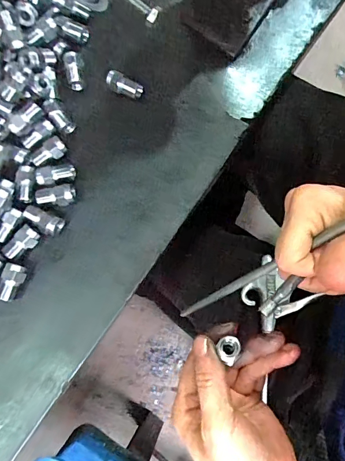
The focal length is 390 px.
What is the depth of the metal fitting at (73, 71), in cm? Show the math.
Edge pixels: (70, 51), (77, 91)
True span ≈ 3.5 cm
Span in the image = √((77 - 70)² + (91 - 51)²) = 41 px
Distance from the camera = focal length · true span / span in the image = 390 · 3.5 / 41 = 33.3 cm
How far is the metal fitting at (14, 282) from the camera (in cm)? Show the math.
Edge pixels: (18, 264), (3, 301)
True span ≈ 3.1 cm
Span in the image = √((18 - 3)² + (301 - 264)²) = 40 px
Distance from the camera = focal length · true span / span in the image = 390 · 3.1 / 40 = 30.2 cm
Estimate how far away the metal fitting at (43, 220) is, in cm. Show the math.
Edge pixels: (22, 212), (61, 230)
True span ≈ 3.5 cm
Span in the image = √((61 - 22)² + (230 - 212)²) = 43 px
Distance from the camera = focal length · true span / span in the image = 390 · 3.5 / 43 = 31.7 cm
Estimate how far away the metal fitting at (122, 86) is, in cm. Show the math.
Edge pixels: (106, 75), (142, 96)
True span ≈ 3.5 cm
Span in the image = √((142 - 106)² + (96 - 75)²) = 42 px
Distance from the camera = focal length · true span / span in the image = 390 · 3.5 / 42 = 32.5 cm
